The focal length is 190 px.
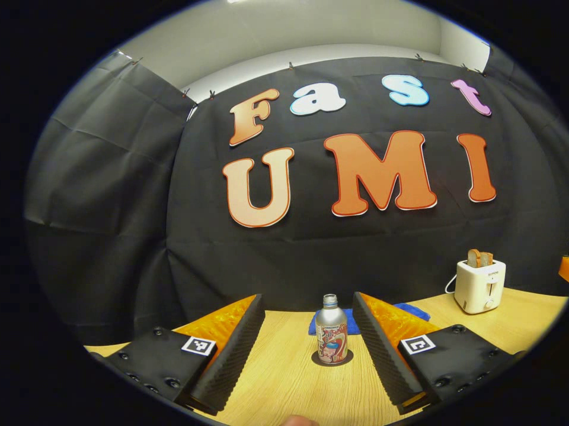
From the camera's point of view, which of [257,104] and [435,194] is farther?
[257,104]

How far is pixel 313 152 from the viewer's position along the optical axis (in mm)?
639

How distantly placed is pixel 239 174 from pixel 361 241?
528 mm

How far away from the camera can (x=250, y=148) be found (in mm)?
738

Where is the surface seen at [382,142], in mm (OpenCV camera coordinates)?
(332, -281, 552)

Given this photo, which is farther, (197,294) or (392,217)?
(197,294)

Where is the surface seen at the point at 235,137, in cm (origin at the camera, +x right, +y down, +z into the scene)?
(-22.9, -38.2, 77.1)

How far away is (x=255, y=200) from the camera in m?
0.68

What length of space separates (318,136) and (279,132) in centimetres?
17.2

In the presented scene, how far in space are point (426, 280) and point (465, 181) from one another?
43.5 cm

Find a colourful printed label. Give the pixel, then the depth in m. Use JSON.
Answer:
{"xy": [332, 336], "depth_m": 0.281}

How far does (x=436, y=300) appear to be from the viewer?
44.1 cm

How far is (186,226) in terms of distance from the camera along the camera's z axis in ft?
2.46

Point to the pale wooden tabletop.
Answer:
[292, 385]

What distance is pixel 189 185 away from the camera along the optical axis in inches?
31.09

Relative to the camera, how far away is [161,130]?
772mm

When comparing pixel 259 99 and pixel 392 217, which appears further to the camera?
pixel 259 99

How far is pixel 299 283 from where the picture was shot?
23.66 inches

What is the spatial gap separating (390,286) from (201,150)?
1.02m
